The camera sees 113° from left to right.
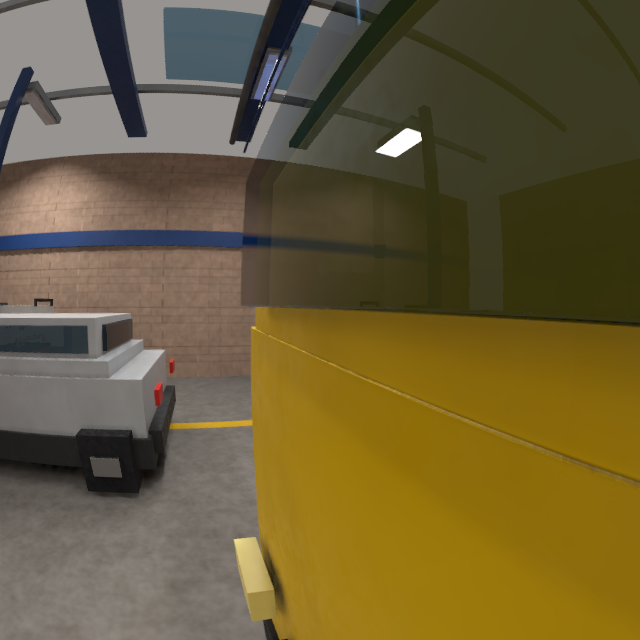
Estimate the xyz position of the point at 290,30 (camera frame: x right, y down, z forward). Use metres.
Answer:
(-0.363, -3.564, 2.883)

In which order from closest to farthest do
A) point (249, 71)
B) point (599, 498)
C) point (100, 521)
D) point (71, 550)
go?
point (599, 498) → point (71, 550) → point (100, 521) → point (249, 71)

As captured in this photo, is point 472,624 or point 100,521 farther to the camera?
point 100,521

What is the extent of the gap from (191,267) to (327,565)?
6632 millimetres

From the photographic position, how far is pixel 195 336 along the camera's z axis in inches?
249.33

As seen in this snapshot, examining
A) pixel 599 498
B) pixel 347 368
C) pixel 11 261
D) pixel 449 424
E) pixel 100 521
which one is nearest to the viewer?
pixel 599 498

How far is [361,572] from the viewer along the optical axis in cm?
22.5

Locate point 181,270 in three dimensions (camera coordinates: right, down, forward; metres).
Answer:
(-2.815, -1.006, 6.166)

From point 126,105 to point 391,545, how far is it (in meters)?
6.901

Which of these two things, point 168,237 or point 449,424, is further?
point 168,237

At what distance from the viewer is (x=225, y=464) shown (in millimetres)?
2790

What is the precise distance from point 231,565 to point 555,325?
207.5 centimetres

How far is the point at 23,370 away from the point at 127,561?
64.85 inches

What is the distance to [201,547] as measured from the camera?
5.241 feet

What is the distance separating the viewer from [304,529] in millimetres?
379

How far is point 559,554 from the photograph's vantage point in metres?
0.077

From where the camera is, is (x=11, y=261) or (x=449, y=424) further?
(x=11, y=261)

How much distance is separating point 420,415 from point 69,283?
7360 mm

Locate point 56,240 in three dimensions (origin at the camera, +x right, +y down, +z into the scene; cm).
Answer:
(-546.6, -164.9, 506.8)

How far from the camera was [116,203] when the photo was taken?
5565 millimetres

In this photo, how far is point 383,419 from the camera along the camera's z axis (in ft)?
0.686

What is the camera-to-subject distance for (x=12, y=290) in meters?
4.765

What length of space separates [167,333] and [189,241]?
6.303 ft
